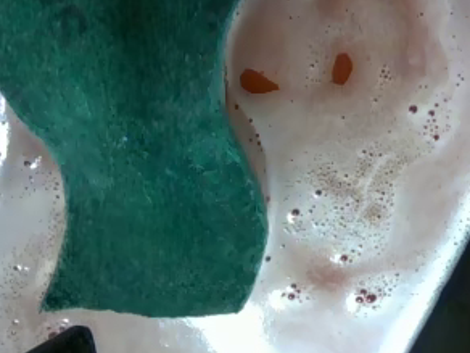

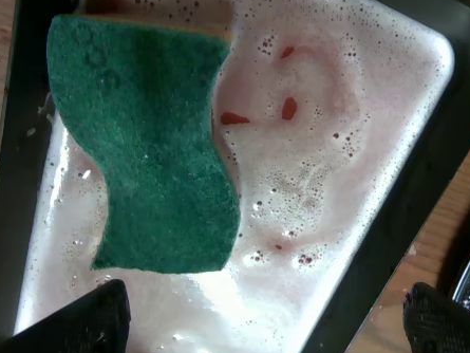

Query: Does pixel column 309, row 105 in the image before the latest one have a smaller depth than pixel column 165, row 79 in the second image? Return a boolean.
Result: False
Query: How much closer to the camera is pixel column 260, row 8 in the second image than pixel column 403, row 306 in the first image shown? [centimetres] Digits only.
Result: 5.6
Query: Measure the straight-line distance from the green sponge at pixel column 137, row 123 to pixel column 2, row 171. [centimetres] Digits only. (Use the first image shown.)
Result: 6.6
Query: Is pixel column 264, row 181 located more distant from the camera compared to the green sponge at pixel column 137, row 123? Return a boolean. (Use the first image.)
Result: True
